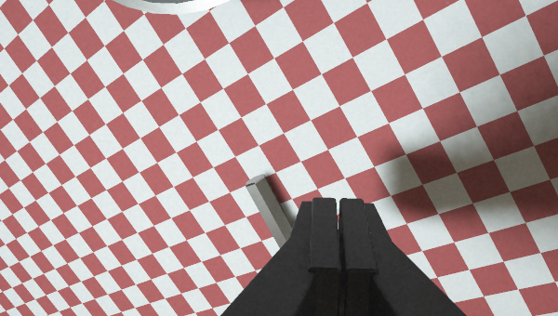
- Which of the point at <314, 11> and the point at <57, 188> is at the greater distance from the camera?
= point at <57, 188>
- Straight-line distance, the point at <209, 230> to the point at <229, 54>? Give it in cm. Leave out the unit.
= 8.3
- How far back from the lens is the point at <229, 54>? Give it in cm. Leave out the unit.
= 16.0
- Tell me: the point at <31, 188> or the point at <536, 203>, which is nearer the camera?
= point at <536, 203>
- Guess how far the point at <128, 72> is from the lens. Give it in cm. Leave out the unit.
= 18.3
